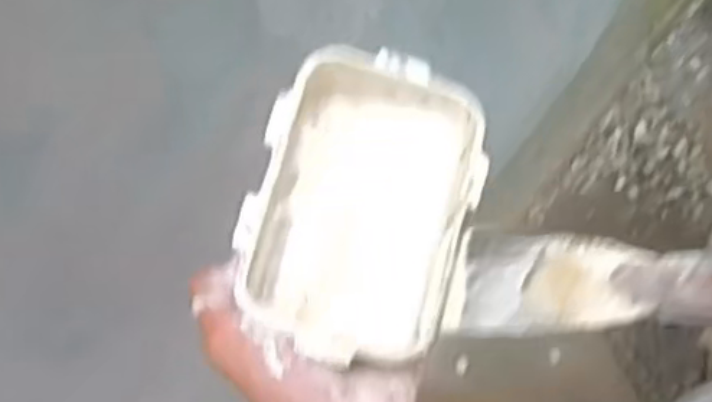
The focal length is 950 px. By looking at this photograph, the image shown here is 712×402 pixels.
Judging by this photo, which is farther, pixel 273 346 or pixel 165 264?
pixel 165 264

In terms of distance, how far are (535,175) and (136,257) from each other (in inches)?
36.77

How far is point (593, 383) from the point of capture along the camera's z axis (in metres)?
1.424

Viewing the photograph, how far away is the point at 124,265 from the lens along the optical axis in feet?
1.897

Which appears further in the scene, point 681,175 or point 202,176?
point 681,175

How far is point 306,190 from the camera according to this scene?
0.492 meters

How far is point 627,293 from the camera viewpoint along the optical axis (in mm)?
392

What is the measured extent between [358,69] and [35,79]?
15.0cm

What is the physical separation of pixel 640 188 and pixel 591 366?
30.8 centimetres

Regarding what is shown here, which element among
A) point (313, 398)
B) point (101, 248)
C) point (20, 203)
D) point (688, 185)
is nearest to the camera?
point (313, 398)

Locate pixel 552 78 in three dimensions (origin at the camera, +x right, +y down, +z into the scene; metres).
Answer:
(0.245, -0.153, 1.166)

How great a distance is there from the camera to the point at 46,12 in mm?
412

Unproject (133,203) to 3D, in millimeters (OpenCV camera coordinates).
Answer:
(-127, 2, 553)

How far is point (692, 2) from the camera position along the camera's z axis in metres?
1.578

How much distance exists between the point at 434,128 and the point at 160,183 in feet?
0.566

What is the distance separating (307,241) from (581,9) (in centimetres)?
72.5

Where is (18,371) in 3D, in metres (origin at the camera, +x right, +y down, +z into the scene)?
(-0.193, 0.097, 0.558)

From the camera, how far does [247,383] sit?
1.394 ft

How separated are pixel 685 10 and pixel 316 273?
4.213 ft

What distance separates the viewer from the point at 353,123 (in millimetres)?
498

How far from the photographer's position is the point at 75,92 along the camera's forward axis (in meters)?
0.462

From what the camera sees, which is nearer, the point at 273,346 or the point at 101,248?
the point at 273,346

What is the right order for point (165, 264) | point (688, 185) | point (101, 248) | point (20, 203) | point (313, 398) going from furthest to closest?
point (688, 185), point (165, 264), point (101, 248), point (20, 203), point (313, 398)
